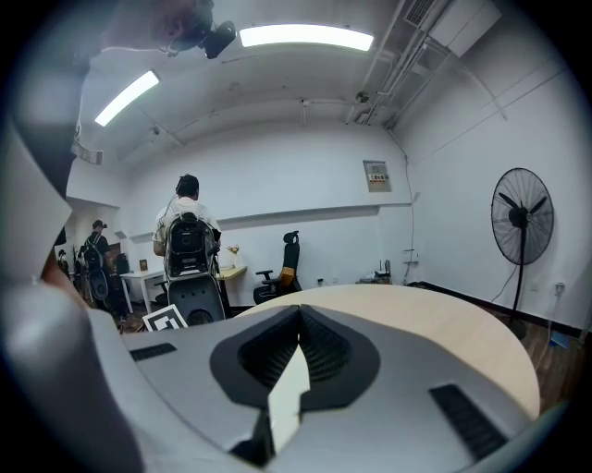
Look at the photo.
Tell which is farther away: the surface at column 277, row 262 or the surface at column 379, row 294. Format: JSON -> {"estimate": "surface at column 277, row 262"}
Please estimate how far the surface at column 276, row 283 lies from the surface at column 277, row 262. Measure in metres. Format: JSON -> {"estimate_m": 0.58}
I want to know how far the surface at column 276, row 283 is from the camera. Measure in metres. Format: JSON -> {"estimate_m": 1.43}
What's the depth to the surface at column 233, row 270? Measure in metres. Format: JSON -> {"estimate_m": 1.74}
